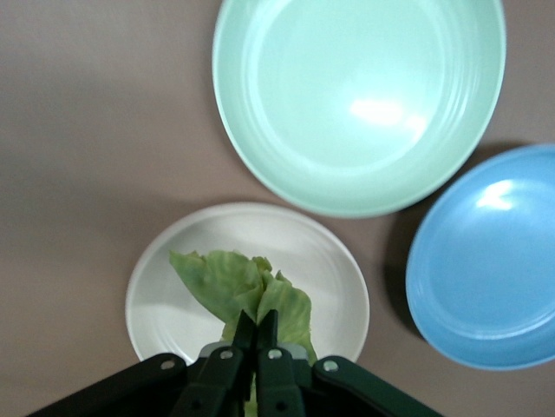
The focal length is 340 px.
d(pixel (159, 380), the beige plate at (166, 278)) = 18.1 centimeters
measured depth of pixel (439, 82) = 24.3 centimeters
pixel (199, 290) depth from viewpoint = 16.2 centimeters
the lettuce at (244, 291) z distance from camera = 16.0 centimeters
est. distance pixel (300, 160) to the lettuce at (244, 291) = 12.5 centimeters
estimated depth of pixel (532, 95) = 25.8 centimeters
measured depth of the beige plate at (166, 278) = 27.4 centimeters
